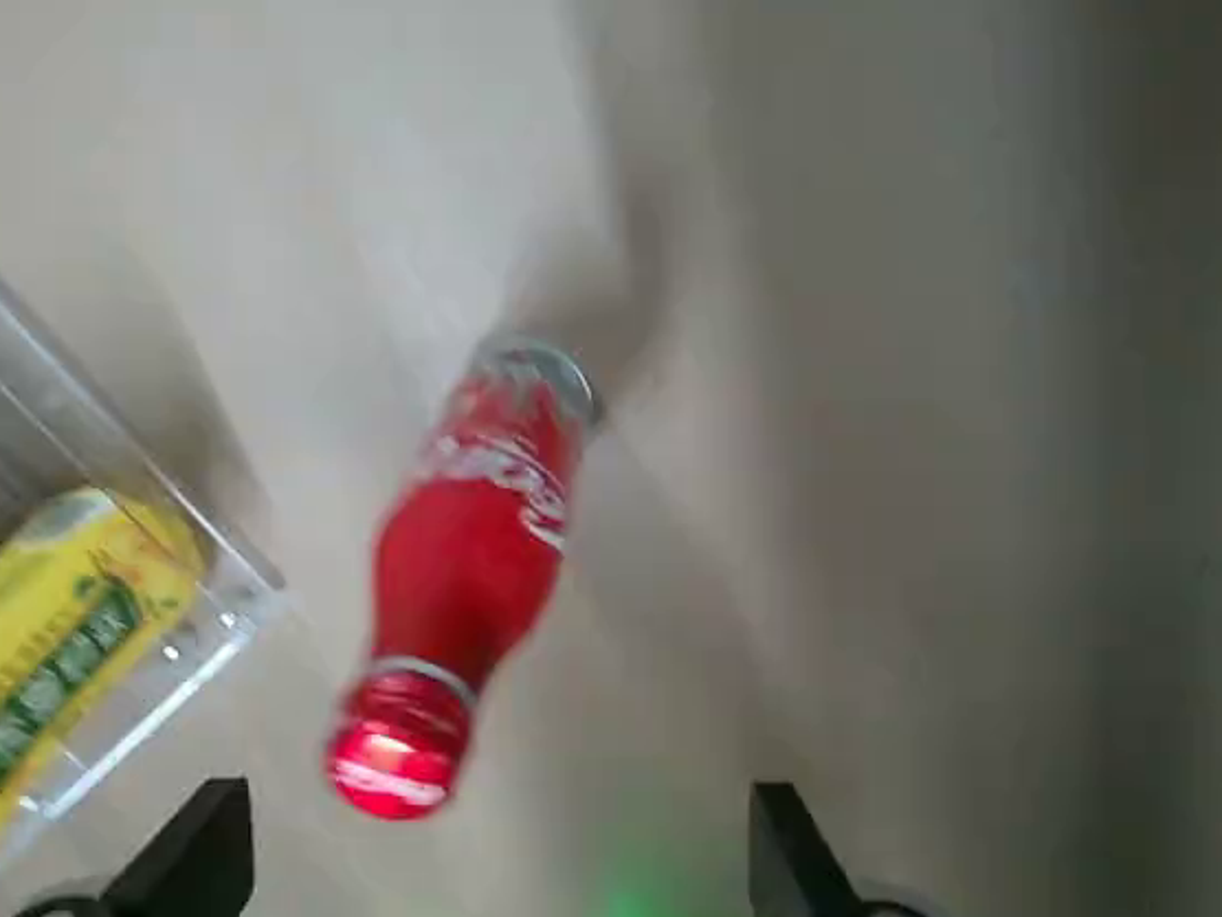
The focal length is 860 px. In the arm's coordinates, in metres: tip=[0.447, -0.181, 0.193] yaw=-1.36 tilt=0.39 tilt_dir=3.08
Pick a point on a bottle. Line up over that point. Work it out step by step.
Bottle: at (475, 526)
Going straight down, the gripper lands at: (557, 562)
Error right in the image ≈ -0.019 m
Error up in the image ≈ 0.015 m
Image right, in the arm's axes = (cos(yaw), sin(yaw)) = (cos(-1.36), sin(-1.36)) = (0.209, -0.978)
Image up, in the arm's axes = (-sin(yaw), cos(yaw)) = (0.978, 0.209)
Move = error right * image right + error up * image up = -0.019 * (0.209, -0.978) + 0.015 * (0.978, 0.209) = (0.011, 0.022) m
New position = tip + move = (0.447, -0.181) + (0.011, 0.022) = (0.458, -0.159) m
Length of the move = sqrt(0.011^2 + 0.022^2) = 0.025 m
Lined up before moving (within 0.02 m)? 0.025 >= 0.02, so no
